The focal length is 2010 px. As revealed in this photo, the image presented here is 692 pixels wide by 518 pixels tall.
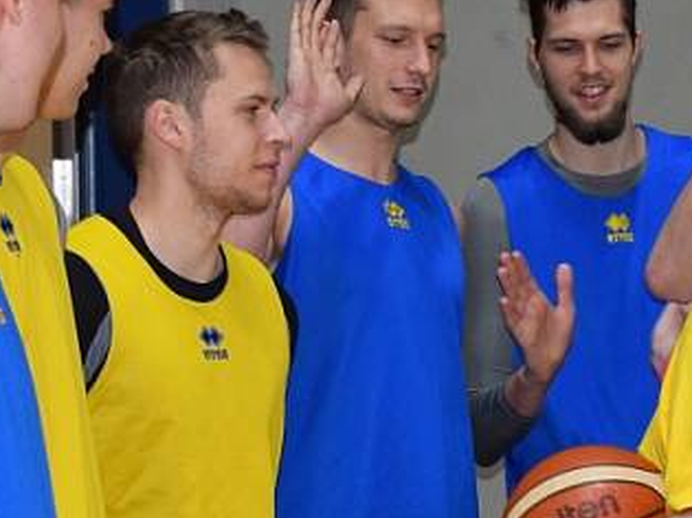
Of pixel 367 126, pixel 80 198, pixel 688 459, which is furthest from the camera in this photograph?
pixel 80 198

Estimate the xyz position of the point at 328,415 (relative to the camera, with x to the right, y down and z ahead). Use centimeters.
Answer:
(-3, 25, 321)

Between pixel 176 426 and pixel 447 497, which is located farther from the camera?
pixel 447 497

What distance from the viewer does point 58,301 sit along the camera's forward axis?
82.2 inches

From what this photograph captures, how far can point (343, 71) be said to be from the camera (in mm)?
3498

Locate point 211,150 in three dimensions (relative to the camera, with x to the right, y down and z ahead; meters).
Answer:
(-0.19, -0.15, 2.82)

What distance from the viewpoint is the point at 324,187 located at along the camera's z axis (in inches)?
131

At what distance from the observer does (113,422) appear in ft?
8.40

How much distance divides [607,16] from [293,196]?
0.76 m

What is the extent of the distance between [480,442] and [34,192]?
5.07ft

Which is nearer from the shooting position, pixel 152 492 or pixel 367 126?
pixel 152 492

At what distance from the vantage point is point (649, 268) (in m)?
3.49

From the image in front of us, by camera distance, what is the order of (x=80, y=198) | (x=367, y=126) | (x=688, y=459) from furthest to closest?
1. (x=80, y=198)
2. (x=367, y=126)
3. (x=688, y=459)

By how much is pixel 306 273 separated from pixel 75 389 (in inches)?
48.7

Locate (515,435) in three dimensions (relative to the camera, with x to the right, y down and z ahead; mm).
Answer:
(299, 313, 3539)

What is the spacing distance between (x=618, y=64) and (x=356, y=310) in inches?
30.4

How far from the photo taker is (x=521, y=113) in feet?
15.2

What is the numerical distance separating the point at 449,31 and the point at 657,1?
613 millimetres

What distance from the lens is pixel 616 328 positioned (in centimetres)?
360

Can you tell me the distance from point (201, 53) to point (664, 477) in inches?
39.3

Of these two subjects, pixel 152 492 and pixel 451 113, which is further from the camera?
pixel 451 113

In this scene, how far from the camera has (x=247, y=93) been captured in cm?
289

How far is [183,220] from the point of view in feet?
9.14
